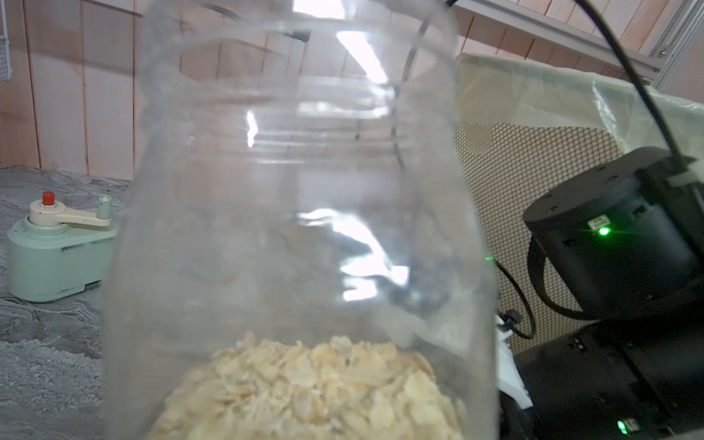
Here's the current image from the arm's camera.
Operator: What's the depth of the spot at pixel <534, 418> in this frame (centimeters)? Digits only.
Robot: 19.4
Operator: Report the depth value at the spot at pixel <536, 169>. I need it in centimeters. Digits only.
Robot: 29.4
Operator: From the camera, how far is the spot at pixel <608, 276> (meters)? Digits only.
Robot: 0.169
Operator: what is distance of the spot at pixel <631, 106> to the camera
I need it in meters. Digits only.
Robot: 0.244
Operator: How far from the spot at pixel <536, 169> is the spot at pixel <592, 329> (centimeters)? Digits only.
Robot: 13.4
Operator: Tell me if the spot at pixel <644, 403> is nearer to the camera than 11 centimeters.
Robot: no
